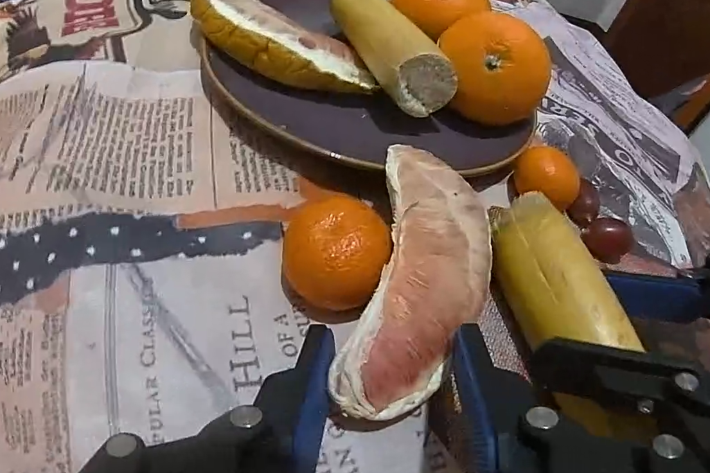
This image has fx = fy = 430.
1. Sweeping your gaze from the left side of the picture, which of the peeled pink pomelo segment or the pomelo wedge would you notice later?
the peeled pink pomelo segment
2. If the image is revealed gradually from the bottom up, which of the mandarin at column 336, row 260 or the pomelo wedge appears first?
the mandarin
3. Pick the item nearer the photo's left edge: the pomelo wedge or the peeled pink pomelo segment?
the pomelo wedge
